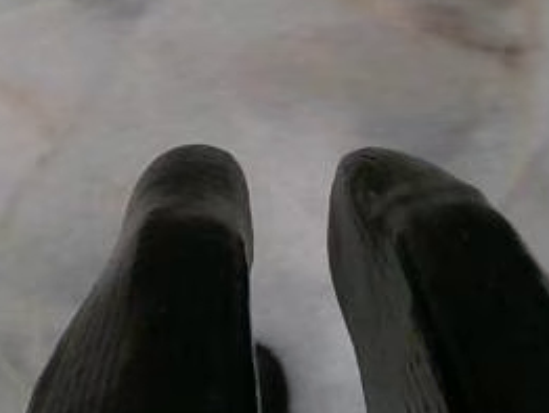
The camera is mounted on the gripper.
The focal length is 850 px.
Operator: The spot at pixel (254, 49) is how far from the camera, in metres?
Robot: It's about 0.677 metres away.
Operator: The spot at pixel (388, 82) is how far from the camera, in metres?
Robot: It's about 0.680 metres away.
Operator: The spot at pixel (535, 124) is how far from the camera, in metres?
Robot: It's about 0.683 metres away.
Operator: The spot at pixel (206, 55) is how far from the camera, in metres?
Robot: It's about 0.676 metres away.
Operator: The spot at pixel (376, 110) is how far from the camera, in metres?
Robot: It's about 0.678 metres away.
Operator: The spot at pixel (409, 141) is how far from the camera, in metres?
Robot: It's about 0.679 metres away.
